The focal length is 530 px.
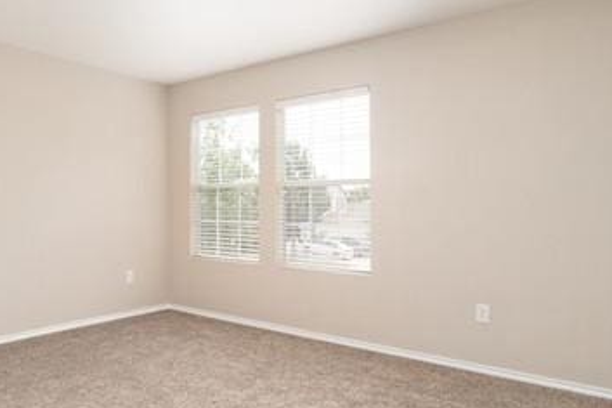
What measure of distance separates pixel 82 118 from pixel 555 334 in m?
4.05

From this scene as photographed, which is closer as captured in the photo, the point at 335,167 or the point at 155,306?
the point at 335,167

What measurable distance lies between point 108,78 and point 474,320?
3.78 meters

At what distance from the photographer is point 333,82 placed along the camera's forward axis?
14.7 ft

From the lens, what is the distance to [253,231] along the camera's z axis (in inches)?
197

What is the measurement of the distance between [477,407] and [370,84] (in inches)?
94.7

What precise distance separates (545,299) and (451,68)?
5.43 ft

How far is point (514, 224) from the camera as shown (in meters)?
3.74

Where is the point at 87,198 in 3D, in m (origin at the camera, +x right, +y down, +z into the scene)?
(-2.05, -0.05, 4.68)

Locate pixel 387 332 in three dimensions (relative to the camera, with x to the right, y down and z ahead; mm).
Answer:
(584, 978, 4209)

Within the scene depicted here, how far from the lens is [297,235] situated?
15.6ft

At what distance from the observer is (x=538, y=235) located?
144 inches

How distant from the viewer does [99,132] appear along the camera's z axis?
15.7ft

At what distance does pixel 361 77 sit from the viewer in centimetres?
434

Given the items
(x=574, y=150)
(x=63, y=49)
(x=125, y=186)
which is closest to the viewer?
(x=574, y=150)

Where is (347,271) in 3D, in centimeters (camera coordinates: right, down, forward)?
(30, 55, 443)

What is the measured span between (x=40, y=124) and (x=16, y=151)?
342mm

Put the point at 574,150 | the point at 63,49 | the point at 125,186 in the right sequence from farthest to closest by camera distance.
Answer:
1. the point at 125,186
2. the point at 63,49
3. the point at 574,150

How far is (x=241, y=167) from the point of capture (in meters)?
5.08

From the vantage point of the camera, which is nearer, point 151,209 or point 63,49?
point 63,49

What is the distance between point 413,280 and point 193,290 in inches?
92.9

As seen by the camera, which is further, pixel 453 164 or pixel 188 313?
pixel 188 313

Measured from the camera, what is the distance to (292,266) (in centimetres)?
473
